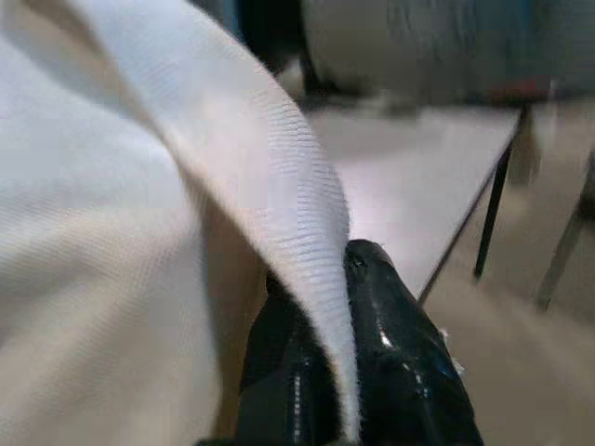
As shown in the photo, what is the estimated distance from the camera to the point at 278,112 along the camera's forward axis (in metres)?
0.08

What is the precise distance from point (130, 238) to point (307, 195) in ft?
0.12

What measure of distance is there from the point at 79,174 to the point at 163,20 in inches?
1.49

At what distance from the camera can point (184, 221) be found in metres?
0.08

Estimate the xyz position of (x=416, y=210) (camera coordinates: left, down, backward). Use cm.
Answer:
(-10.3, -1.4, -33.6)

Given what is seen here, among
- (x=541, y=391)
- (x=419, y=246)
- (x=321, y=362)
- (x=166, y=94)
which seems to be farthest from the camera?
(x=541, y=391)

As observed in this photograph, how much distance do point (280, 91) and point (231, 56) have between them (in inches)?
0.54

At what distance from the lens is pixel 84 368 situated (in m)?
0.08

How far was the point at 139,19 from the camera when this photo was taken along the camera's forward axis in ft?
0.27

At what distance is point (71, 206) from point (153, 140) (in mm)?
22

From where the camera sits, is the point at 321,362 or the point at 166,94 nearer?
the point at 321,362

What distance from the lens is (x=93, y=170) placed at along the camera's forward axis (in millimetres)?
79

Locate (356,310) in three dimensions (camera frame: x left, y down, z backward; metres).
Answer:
(-0.009, 0.014, -0.062)

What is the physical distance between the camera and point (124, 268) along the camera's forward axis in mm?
73

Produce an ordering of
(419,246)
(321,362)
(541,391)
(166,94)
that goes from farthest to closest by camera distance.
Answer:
(541,391) → (419,246) → (166,94) → (321,362)

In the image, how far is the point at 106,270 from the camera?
0.07 meters

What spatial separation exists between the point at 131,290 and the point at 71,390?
0.03m

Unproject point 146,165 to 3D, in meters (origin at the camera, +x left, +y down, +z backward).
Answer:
(0.034, -0.013, -0.081)

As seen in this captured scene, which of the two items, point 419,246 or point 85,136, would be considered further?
point 419,246

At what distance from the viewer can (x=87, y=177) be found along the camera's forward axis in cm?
7.8

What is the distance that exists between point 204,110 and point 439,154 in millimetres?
370

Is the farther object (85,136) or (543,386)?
(543,386)

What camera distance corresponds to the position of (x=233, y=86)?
0.08 meters
